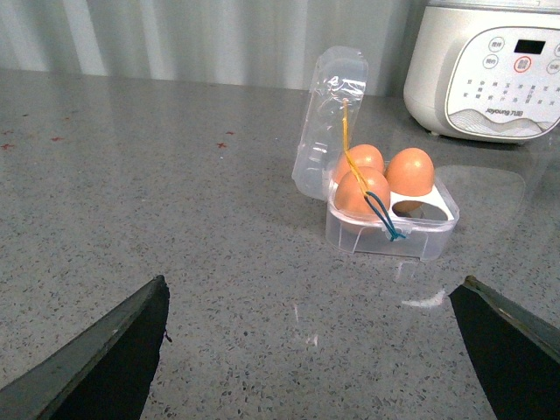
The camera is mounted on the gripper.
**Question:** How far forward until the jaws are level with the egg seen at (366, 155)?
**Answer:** About 19.4 cm.

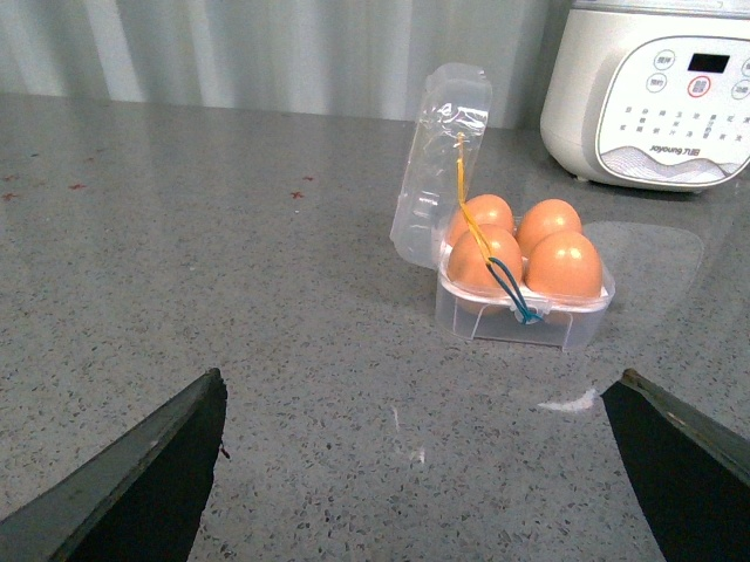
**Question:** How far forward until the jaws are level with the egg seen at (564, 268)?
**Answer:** About 14.1 cm.

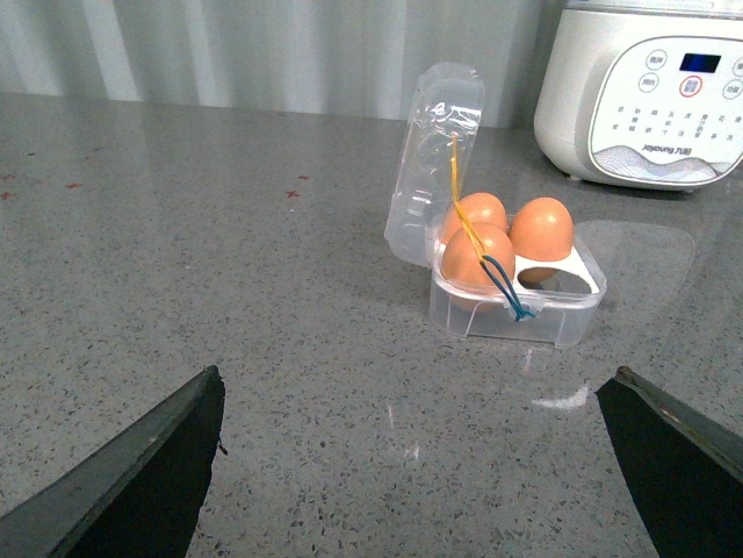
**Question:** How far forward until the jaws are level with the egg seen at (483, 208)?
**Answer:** About 19.3 cm.

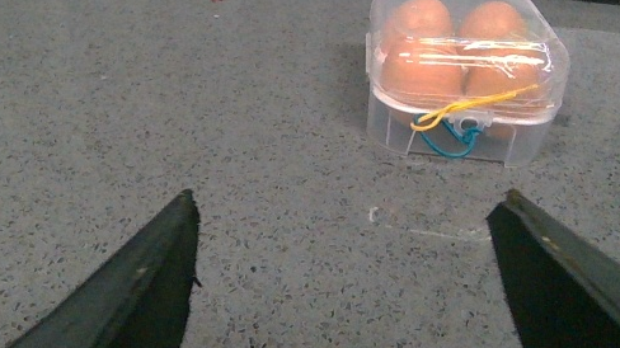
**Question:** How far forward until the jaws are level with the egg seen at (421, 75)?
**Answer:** About 14.5 cm.

